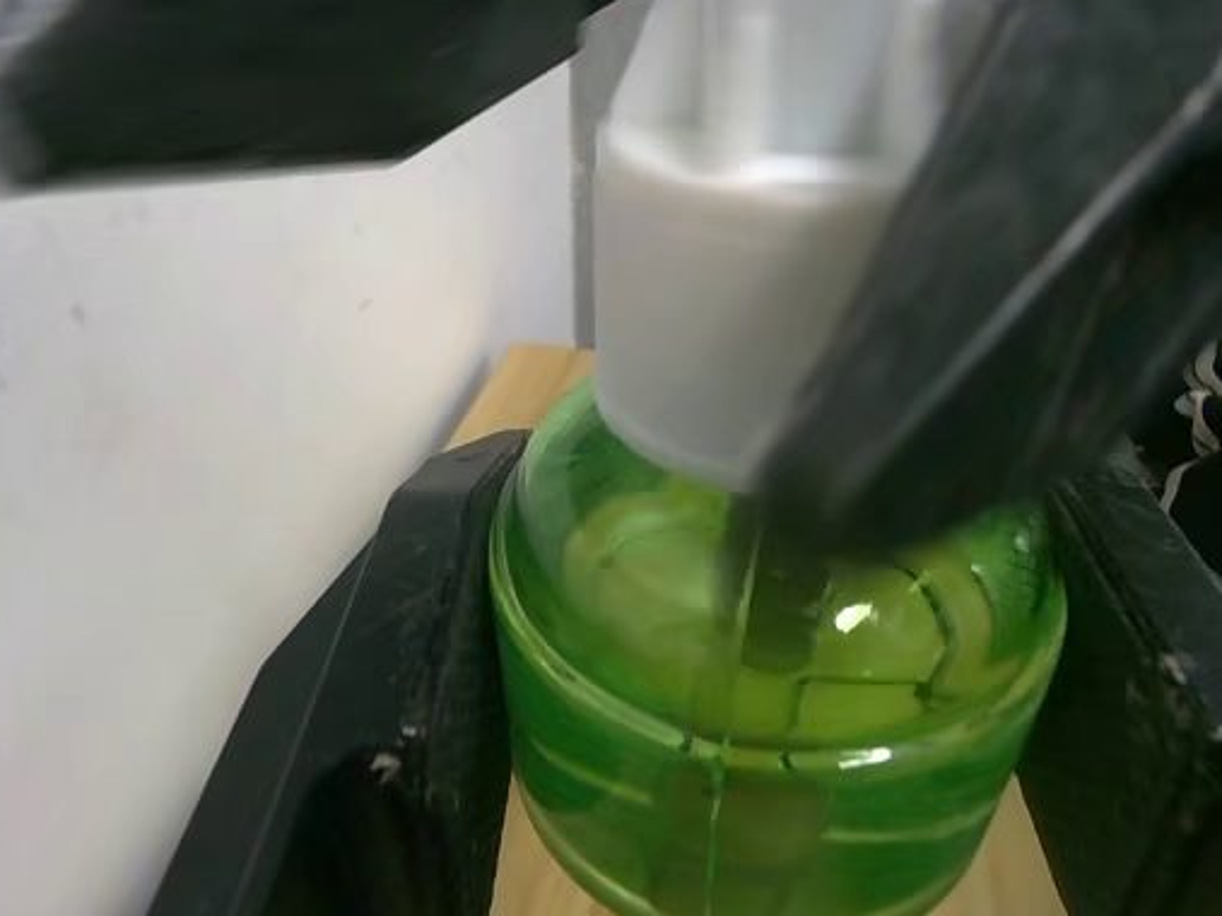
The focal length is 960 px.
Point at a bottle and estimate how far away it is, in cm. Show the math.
Pixel: (774, 700)
Endpoints: (497, 627), (1011, 769)
Apparent span = √((1011 - 497)² + (769 - 627)²) = 533 px
Real span ≈ 3.7 cm
Depth = focal length × real span / apparent span = 960 × 3.7 / 533 = 6.7 cm
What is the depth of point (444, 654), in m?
0.061
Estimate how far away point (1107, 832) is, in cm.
6.3
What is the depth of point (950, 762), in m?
0.063
